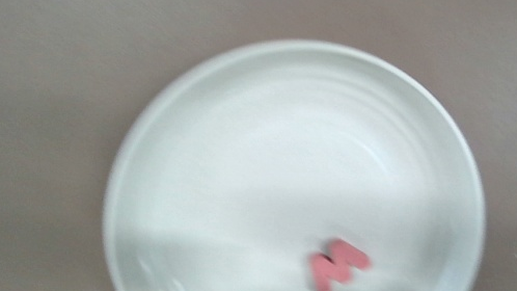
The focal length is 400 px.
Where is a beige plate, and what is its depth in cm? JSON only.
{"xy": [243, 153], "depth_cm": 22.1}
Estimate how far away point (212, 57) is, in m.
0.215
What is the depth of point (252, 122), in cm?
21.7
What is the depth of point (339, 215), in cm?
23.3
